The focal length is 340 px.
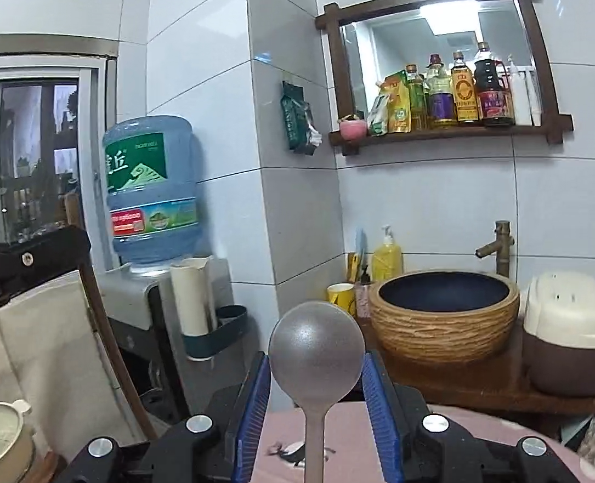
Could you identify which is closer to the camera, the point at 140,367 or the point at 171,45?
the point at 140,367

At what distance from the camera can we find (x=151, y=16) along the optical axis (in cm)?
102.3

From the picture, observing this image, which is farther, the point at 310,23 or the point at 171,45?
the point at 310,23

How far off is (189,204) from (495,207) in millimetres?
888

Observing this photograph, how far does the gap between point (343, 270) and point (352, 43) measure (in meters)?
0.831

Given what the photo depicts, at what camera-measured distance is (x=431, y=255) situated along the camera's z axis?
40.64 inches

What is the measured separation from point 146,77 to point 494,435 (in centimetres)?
144.9

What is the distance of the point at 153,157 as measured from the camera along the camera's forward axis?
78.1 centimetres

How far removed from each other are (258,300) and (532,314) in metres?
0.687

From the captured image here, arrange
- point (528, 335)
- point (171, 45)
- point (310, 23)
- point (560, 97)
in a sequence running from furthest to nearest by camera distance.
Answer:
point (310, 23), point (171, 45), point (560, 97), point (528, 335)

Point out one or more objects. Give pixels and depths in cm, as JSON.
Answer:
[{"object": "round bowl", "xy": [316, 348], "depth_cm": 12.9}]

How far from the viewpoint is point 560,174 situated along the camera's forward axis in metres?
0.761

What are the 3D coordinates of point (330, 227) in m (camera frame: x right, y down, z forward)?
(0.112, -0.047, 1.129)

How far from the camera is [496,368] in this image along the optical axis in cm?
61.5

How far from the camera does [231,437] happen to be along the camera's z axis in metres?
0.074

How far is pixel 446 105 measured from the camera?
33.27 inches

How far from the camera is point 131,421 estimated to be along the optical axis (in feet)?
3.152

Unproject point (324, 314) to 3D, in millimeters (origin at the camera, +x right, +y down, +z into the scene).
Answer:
(11, 31, 140)
